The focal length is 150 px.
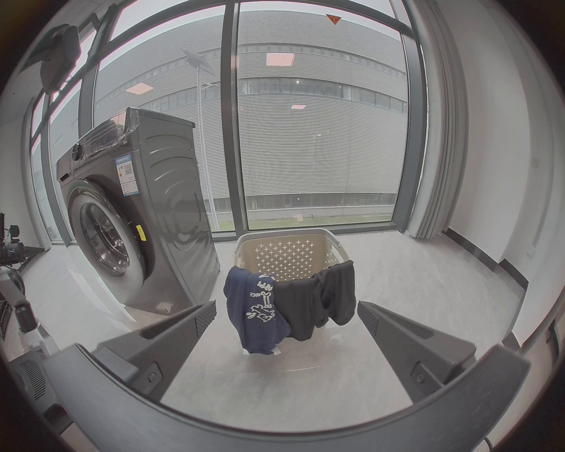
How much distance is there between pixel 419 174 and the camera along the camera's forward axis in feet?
3.329

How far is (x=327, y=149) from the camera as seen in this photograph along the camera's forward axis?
105.4 cm

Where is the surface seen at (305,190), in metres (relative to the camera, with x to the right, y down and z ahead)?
(0.181, -0.278, 1.190)

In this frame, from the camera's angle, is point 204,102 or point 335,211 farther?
point 335,211

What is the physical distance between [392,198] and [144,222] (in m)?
1.765

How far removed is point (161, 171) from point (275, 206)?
89.1cm

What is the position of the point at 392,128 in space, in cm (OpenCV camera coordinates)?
(93.6, -83.0, 99.1)

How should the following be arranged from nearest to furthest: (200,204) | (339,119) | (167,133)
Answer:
(167,133) < (200,204) < (339,119)

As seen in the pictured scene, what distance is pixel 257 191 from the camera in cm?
115.6

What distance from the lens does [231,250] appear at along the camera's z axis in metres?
1.111

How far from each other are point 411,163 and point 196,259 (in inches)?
67.76

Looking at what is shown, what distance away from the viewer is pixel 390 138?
3.386 ft

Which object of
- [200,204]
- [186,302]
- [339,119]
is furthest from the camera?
[339,119]

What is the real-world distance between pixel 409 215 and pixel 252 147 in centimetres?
149.9

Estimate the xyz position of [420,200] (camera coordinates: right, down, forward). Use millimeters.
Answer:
(1208, -226, 1061)

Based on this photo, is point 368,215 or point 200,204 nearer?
point 200,204

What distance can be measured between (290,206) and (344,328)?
36.55 inches

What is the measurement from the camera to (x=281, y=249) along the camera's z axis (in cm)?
66.5

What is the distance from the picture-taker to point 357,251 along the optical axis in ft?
3.477

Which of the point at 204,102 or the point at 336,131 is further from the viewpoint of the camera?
the point at 336,131

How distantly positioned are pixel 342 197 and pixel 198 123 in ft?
4.088

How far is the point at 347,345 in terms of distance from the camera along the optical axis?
1.607 feet

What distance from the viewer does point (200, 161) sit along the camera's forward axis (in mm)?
973
